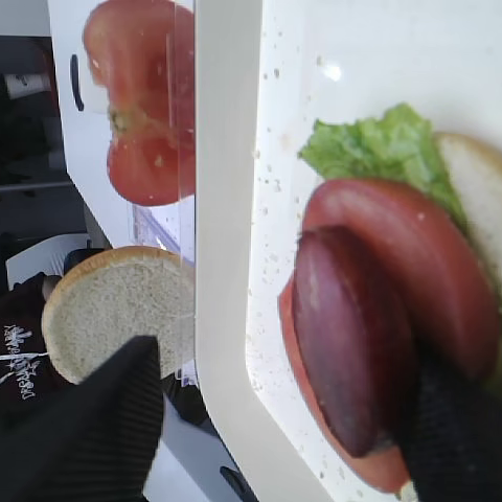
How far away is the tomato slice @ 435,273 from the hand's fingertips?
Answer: 43 mm
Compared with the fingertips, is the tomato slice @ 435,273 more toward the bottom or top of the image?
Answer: top
